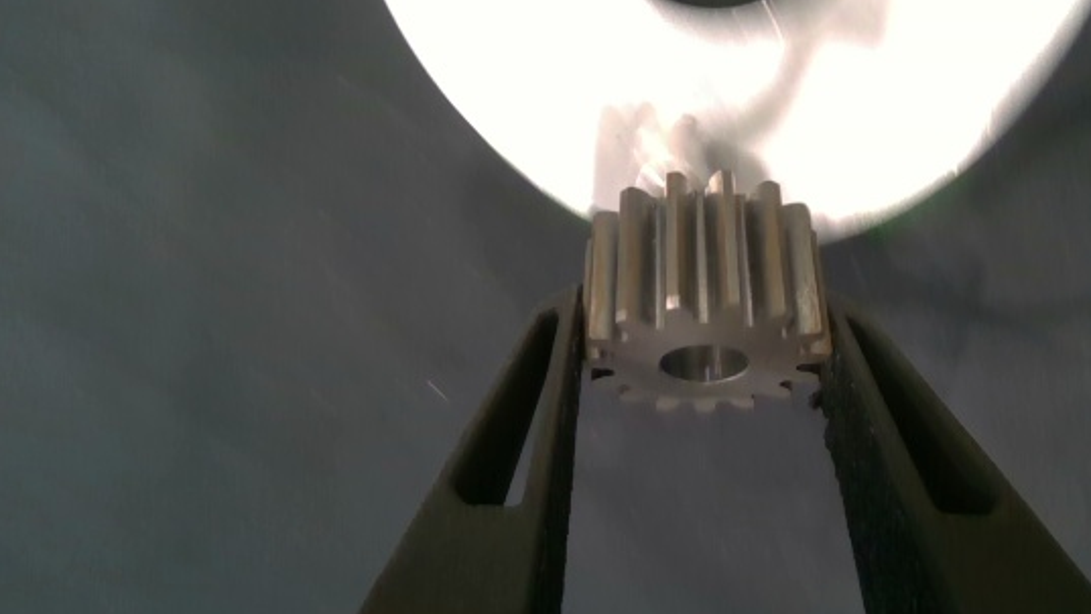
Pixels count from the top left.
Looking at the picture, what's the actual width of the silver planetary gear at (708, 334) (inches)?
roughly 1.5 in

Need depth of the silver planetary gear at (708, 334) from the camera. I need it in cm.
roughly 10.5 cm

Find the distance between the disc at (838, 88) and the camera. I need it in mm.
roughly 135 mm

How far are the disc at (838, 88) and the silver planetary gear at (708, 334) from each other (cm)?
roughly 6.6 cm

